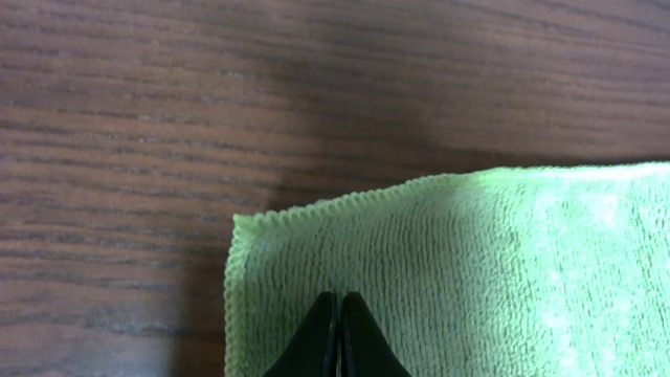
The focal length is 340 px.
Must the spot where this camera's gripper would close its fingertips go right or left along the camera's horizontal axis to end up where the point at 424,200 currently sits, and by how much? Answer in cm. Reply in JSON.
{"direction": "right", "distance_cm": 2.9}

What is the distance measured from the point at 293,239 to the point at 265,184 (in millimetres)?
19

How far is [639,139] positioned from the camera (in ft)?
0.442

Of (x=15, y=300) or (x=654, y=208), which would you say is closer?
(x=15, y=300)

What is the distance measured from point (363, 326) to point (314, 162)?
0.055 m

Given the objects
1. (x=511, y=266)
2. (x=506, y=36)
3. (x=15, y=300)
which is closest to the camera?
(x=15, y=300)

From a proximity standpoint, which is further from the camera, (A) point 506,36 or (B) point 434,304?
(A) point 506,36

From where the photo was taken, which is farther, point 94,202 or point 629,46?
point 629,46

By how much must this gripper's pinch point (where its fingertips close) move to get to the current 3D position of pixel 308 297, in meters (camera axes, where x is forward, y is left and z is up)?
(0.003, 0.008, 0.002)

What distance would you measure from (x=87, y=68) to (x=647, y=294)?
0.644ft

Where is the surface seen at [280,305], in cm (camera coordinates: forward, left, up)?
(9.7, 1.7, -3.3)

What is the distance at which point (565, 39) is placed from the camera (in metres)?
0.140

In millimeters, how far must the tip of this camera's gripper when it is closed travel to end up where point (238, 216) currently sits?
39

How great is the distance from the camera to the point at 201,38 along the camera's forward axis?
0.112 meters

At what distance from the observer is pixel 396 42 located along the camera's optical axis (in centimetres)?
12.5

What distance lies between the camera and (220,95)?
109 mm

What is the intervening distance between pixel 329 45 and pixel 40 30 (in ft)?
0.295

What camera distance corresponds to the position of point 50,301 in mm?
88

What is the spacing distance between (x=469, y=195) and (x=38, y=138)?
0.430 feet

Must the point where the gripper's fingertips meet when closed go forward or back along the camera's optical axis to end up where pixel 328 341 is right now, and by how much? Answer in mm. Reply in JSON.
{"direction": "back", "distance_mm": 27}

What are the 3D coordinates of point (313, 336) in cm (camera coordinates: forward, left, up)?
(6.7, 0.5, -2.9)

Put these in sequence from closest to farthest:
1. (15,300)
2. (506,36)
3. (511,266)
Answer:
1. (15,300)
2. (511,266)
3. (506,36)

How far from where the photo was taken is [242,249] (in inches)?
3.86

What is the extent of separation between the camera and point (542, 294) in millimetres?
108

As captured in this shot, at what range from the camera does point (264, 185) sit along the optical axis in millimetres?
105

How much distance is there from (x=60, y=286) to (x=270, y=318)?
0.183ft

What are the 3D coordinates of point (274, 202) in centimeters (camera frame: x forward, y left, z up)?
(10.4, 1.9, -0.4)
